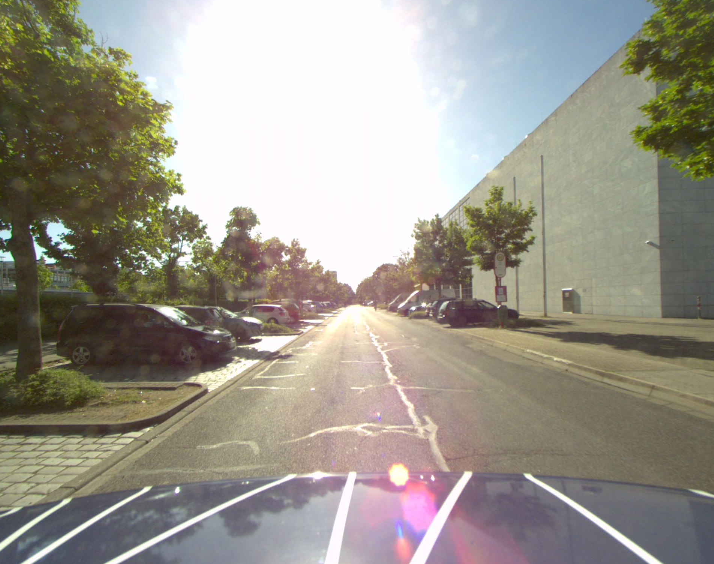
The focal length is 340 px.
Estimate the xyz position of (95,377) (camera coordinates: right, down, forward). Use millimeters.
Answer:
(-6102, 2239, 7772)

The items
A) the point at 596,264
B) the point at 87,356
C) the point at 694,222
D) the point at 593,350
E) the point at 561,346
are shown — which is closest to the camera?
the point at 87,356

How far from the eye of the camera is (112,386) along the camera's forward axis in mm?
6854

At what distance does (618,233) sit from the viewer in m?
20.4

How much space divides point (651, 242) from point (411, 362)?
1735cm

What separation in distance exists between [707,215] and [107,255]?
101ft

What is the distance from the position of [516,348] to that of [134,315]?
422 inches

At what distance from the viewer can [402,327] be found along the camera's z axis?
20376mm

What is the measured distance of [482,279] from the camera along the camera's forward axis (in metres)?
42.0

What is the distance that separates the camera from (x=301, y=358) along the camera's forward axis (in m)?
10.2

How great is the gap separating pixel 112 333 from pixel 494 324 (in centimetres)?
1528

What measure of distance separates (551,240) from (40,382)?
30.4 m

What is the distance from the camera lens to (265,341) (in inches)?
572

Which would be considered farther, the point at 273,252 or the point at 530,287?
the point at 530,287

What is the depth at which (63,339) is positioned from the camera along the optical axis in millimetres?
8316

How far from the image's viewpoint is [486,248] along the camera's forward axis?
17.6 metres

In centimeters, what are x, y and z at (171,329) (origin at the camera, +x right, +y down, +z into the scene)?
(-540, 141, 983)

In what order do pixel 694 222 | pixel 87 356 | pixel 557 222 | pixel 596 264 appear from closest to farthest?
pixel 87 356, pixel 694 222, pixel 596 264, pixel 557 222

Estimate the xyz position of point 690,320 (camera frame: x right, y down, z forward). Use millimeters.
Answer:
(16644, 1944, 17136)

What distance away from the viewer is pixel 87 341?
8301mm

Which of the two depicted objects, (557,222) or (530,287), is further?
(530,287)

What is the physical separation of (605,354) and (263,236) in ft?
43.6

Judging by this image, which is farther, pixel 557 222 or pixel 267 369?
pixel 557 222
